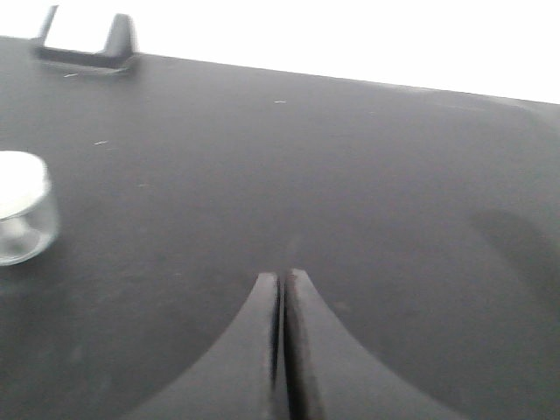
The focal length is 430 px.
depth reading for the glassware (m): 0.363
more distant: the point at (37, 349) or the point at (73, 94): point at (73, 94)
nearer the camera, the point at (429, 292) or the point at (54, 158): point at (429, 292)
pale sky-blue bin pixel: no pale sky-blue bin in view
